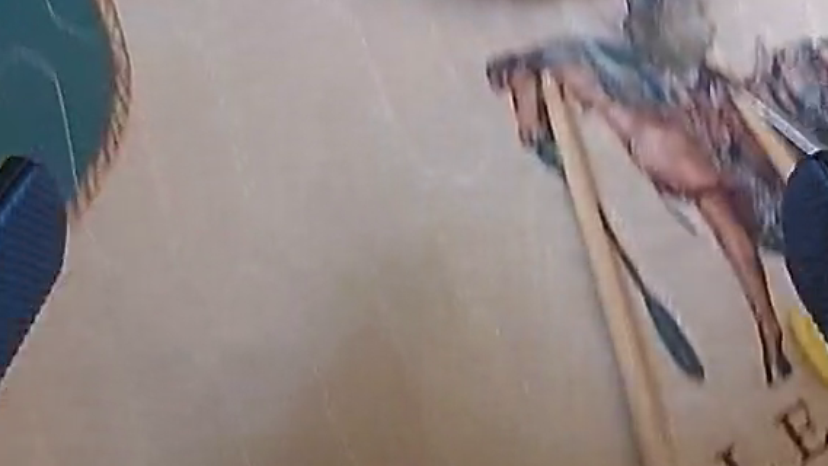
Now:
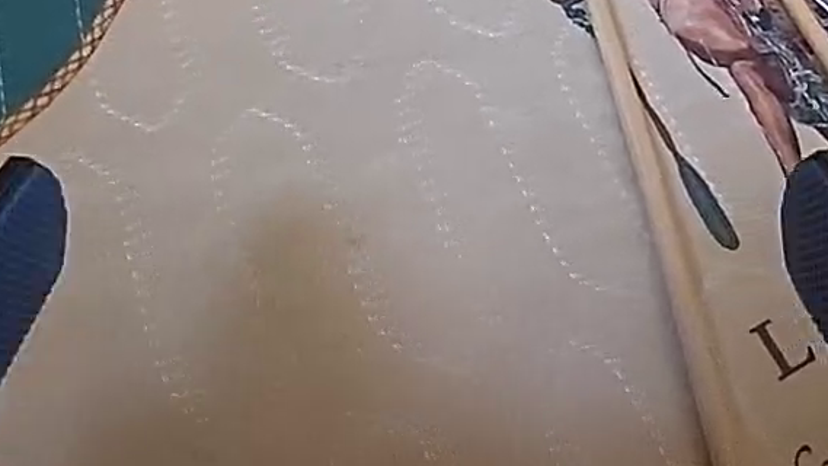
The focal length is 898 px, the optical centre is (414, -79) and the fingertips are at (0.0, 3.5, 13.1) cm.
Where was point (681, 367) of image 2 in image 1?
out of view
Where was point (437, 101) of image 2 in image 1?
[410, 247]
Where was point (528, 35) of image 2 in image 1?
[500, 179]
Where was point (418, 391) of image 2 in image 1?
out of view
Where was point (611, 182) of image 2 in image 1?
[580, 321]
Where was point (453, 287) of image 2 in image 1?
[425, 427]
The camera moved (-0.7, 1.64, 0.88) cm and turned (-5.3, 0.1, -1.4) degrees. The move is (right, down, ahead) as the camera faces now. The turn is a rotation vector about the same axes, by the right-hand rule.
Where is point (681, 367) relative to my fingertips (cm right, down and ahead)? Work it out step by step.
Same point in image 1: out of view, so can't triangulate
Depth ≈ 14.5 cm
Right of the camera ≈ 4.9 cm
Down from the camera ≈ 8.2 cm
Offset = (right, down, depth) − fingertips = (4.9, 8.2, 14.5) − (0.0, 3.5, 13.1) = (4.9, 4.7, 1.4) cm
If I closed now, would that point be between the fingertips? no
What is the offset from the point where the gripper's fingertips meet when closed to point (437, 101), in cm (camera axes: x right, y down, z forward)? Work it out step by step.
Same point in image 1: (410, 247)
Lens distortion: too large to triangulate
Depth ≈ 18.2 cm
Right of the camera = (x − centre x) × depth ÷ focal length = (437 − 414) × 18.2 ÷ 898 = 0.5 cm
Down from the camera = (y − centre y) × depth ÷ focal length = (101 − (-79)) × 18.2 ÷ 898 = 3.6 cm
Offset = (right, down, depth) − fingertips = (0.5, 3.6, 18.2) − (0.0, 3.5, 13.1) = (0.5, 0.1, 5.1) cm
If I closed now, would that point be between the fingertips? no
